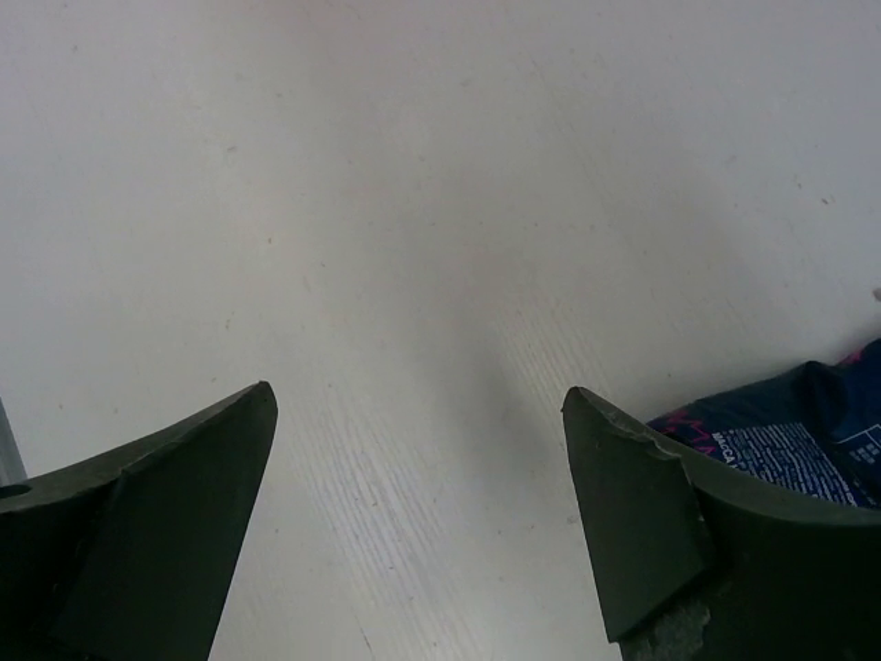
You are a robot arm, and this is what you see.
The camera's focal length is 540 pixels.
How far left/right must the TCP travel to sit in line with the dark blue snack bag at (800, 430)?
156 mm right.
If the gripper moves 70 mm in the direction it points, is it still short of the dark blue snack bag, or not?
No.
